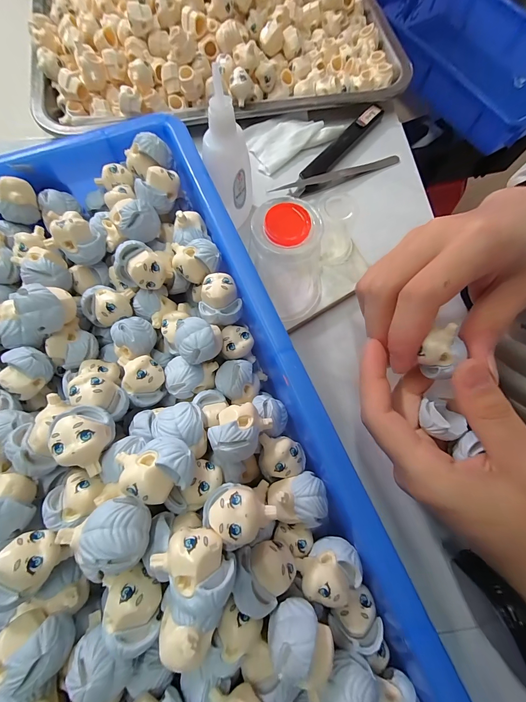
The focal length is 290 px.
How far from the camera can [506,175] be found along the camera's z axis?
629mm

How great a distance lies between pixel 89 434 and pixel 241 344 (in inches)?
3.29

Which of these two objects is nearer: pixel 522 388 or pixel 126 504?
pixel 126 504

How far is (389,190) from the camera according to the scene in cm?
26.7

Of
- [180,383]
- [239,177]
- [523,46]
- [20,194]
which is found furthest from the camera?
[523,46]

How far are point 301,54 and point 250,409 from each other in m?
0.35

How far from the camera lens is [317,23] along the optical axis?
30.7 cm

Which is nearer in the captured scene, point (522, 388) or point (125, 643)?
point (125, 643)

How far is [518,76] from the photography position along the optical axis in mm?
572

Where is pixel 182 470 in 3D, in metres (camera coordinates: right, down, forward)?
(-0.031, 0.046, 0.106)

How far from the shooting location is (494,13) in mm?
582

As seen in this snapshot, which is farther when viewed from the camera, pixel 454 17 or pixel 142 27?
pixel 454 17

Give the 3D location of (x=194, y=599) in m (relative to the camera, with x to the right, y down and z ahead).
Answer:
(-0.023, 0.082, 0.090)

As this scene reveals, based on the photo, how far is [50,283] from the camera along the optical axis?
0.16m

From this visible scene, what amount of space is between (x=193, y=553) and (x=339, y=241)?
8.83 inches

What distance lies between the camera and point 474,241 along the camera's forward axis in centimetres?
13.2

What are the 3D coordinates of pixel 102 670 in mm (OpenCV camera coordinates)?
(-59, 118, 99)

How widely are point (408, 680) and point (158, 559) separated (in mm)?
124

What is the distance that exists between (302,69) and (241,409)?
0.34 meters

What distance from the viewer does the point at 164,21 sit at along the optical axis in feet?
0.88

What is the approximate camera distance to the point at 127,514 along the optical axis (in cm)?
10.1

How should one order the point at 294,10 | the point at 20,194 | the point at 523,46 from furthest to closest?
1. the point at 523,46
2. the point at 294,10
3. the point at 20,194

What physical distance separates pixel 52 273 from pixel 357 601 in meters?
0.23
